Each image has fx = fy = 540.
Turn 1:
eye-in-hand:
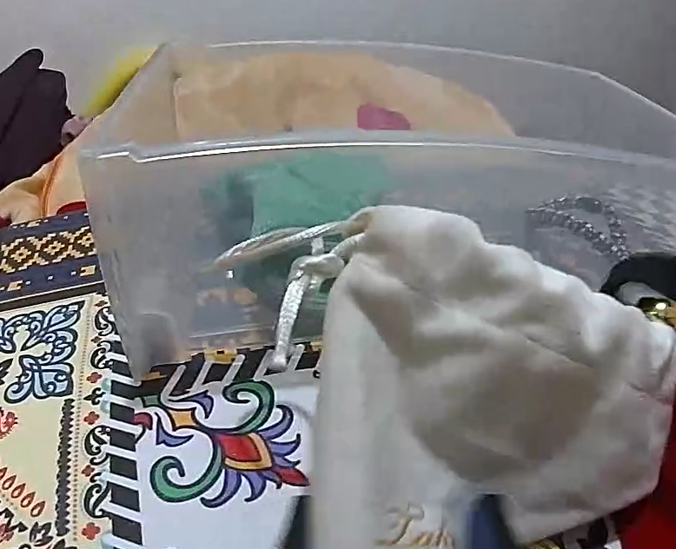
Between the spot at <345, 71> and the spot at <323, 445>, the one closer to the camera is the spot at <323, 445>.
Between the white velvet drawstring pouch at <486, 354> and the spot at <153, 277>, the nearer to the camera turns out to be the white velvet drawstring pouch at <486, 354>.
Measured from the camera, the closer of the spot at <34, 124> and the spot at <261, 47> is the spot at <261, 47>.
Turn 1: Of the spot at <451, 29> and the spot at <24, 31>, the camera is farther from the spot at <451, 29>.
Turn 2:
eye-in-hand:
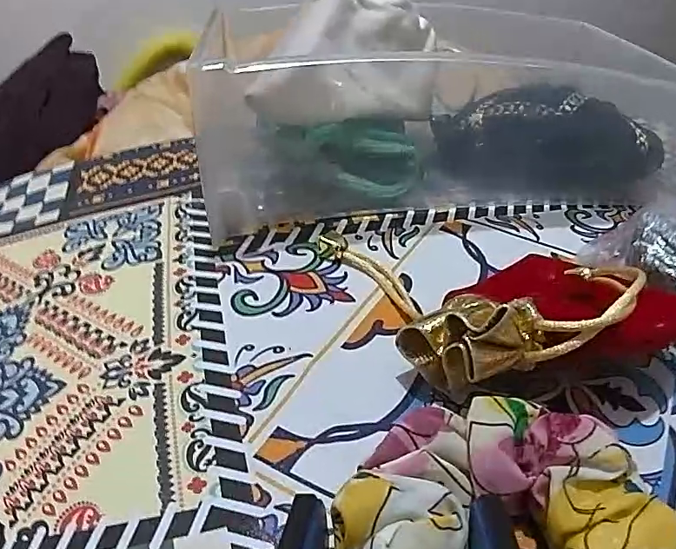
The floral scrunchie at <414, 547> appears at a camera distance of 96 mm.
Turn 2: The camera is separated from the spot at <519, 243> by 220 mm.
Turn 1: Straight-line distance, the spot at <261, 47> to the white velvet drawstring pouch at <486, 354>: 223 mm.
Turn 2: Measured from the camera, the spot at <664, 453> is 132 mm away.
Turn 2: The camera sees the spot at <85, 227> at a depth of 243 mm.
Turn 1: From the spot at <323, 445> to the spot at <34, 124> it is 829 mm.
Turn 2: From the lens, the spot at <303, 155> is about 211 mm away.
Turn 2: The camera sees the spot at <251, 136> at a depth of 199 mm.
